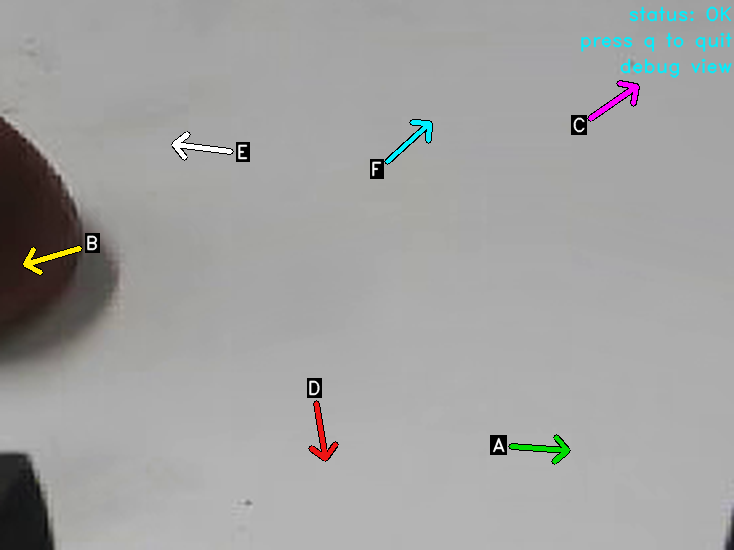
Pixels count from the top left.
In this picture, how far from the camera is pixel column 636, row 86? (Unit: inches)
It's roughly 17.5 in from the lens.
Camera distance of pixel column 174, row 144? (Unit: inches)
I'd estimate 18.1 in.
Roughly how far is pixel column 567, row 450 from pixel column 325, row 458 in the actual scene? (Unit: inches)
Just about 2.7 in.
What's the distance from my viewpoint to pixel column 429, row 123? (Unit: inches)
The camera is 17.7 in from pixel column 429, row 123.
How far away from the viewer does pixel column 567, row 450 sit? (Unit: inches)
Somewhere near 14.4 in.
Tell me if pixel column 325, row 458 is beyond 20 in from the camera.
no
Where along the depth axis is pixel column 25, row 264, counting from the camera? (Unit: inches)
Roughly 15.4 in.
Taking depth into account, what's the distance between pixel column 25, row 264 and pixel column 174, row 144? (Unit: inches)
I'd say 3.4 in.
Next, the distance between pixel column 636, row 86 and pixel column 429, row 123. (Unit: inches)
Straight line: 2.8 in.
